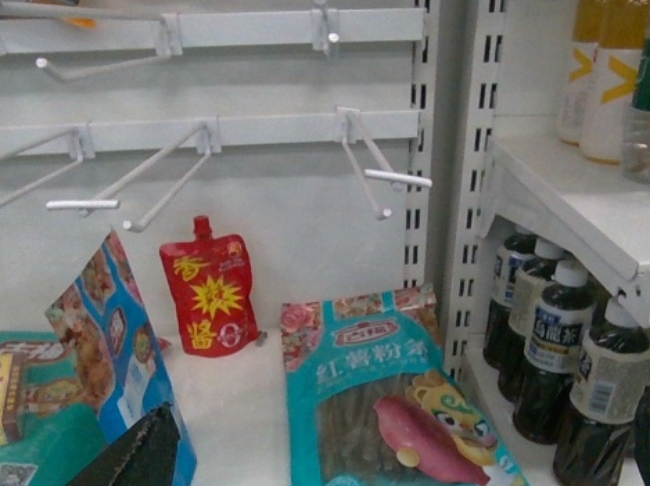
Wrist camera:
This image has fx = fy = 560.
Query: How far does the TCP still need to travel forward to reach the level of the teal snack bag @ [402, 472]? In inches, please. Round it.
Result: Roughly 10 inches
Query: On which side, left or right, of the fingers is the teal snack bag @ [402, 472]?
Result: Right
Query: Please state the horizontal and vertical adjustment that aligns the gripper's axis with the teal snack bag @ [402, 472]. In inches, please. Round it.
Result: 1 inch right and 11 inches down
